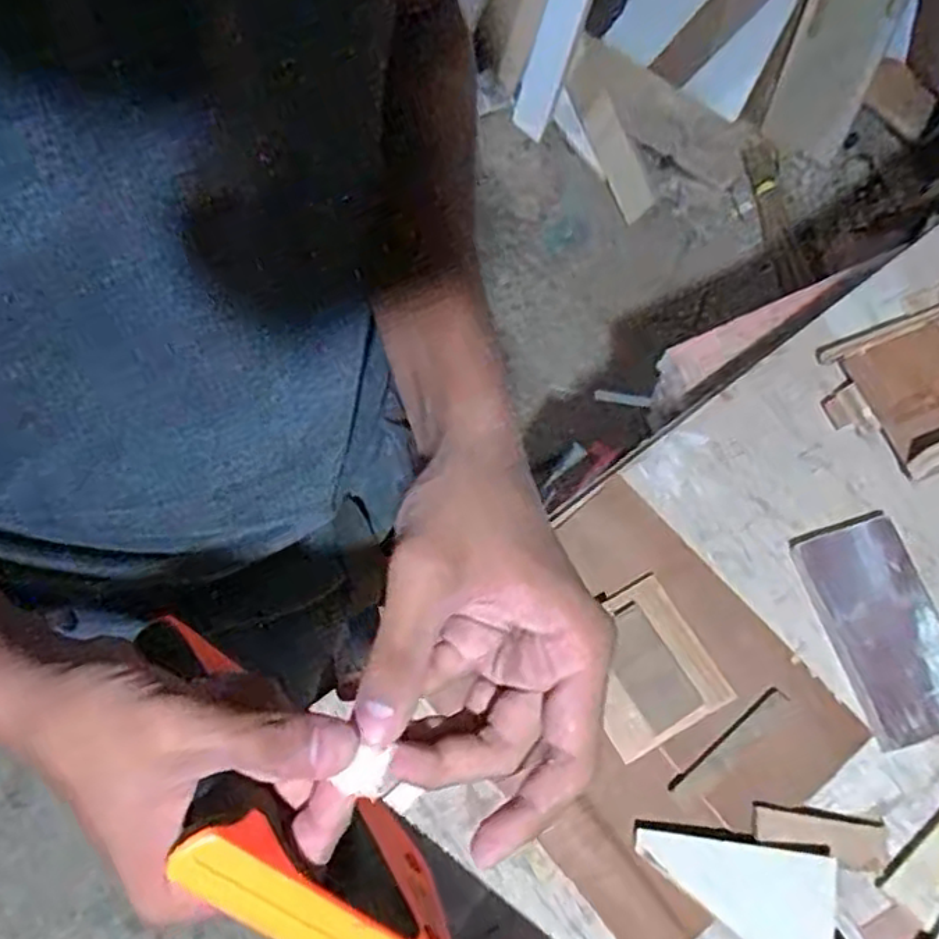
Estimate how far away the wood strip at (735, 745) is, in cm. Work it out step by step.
Edges: (676, 800), (786, 696)
Real span ~ 12.9 cm
Span in the image = sqrt((786 - 676)**2 + (800 - 696)**2) = 151 px
Focal length ~ 810 px
Depth = focal length * real span / span in the image = 810 * 12.9 / 151 = 69.2 cm
